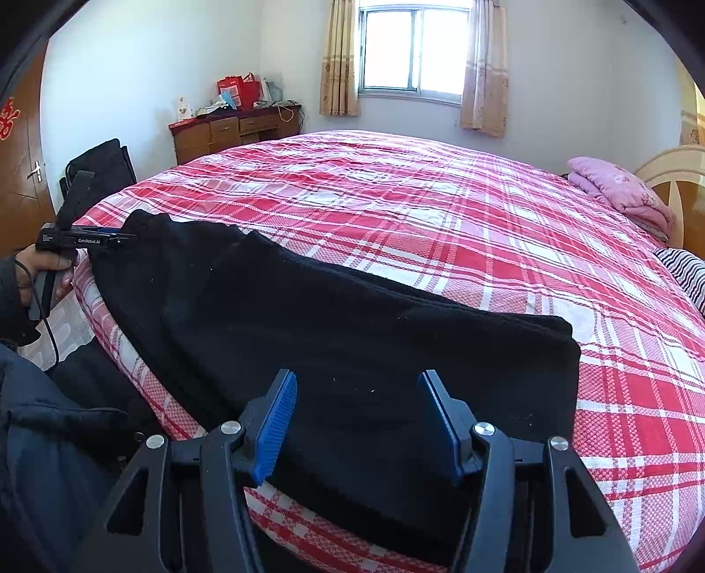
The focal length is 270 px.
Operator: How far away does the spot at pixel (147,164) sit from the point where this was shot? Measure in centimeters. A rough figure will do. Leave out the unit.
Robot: 153
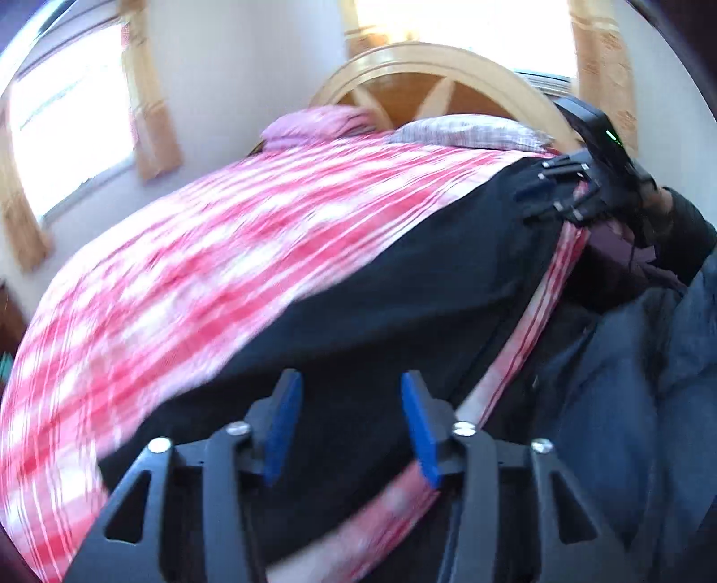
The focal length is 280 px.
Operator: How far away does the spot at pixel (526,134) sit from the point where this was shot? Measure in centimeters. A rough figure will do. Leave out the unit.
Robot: 64
